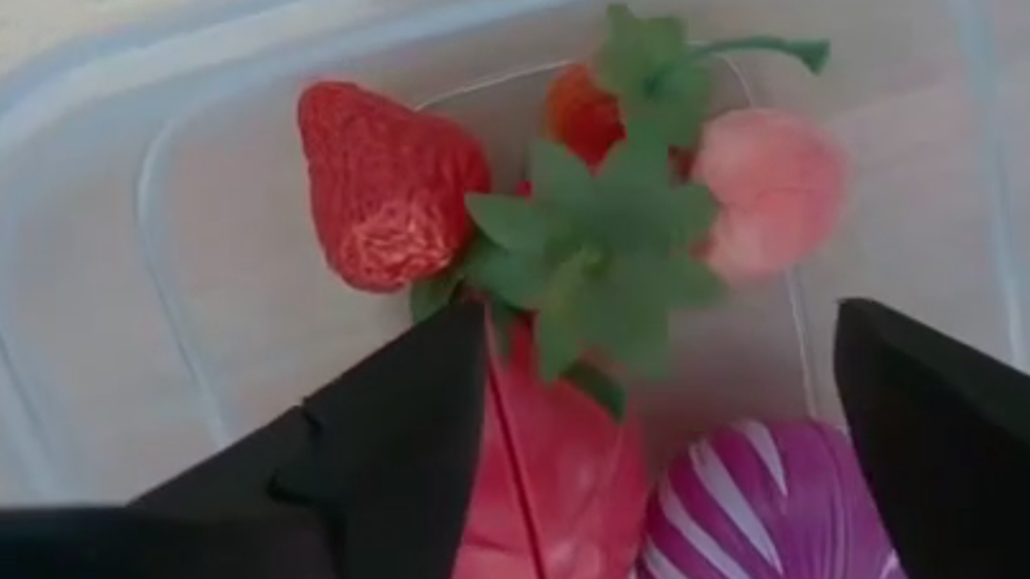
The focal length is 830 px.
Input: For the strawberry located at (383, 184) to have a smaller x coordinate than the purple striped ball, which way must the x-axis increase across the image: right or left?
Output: right
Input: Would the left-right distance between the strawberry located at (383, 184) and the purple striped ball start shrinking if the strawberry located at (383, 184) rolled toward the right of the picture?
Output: yes
